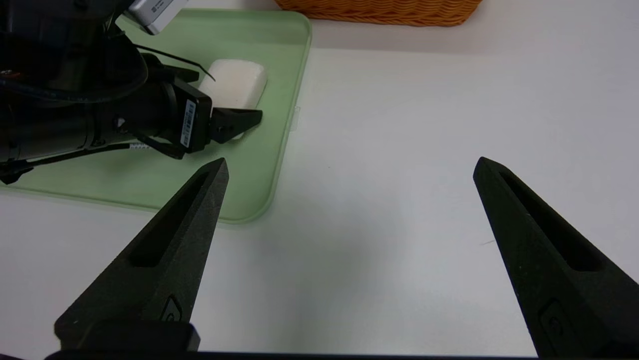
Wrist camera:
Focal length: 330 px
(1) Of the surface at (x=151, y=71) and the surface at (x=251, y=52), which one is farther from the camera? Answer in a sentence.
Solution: Of the surface at (x=251, y=52) and the surface at (x=151, y=71), the one farther from the camera is the surface at (x=251, y=52).
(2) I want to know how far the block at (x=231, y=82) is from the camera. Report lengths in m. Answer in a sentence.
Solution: The block at (x=231, y=82) has a depth from the camera of 0.337 meters.
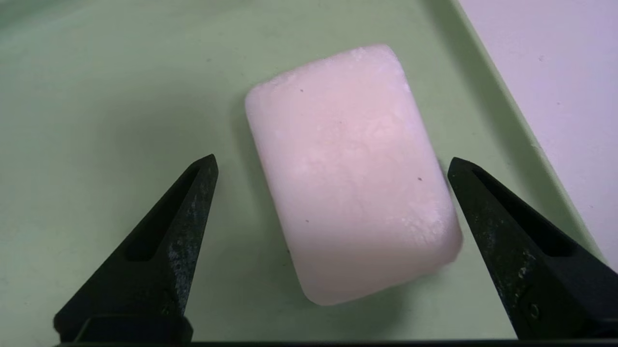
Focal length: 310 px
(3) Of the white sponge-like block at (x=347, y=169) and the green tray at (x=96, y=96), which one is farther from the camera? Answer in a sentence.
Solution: Of the green tray at (x=96, y=96) and the white sponge-like block at (x=347, y=169), the one farther from the camera is the green tray.
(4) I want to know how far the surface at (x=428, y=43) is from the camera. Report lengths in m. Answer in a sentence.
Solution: The surface at (x=428, y=43) has a depth from the camera of 0.138 meters.
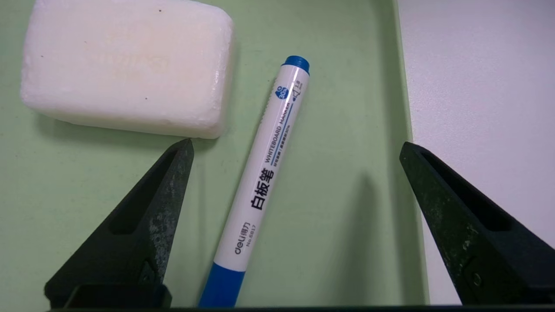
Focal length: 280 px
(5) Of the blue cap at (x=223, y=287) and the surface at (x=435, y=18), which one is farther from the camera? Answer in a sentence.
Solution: Of the surface at (x=435, y=18) and the blue cap at (x=223, y=287), the one farther from the camera is the surface at (x=435, y=18).
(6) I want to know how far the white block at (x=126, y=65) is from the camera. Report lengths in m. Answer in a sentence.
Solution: The white block at (x=126, y=65) has a depth from the camera of 0.116 meters.
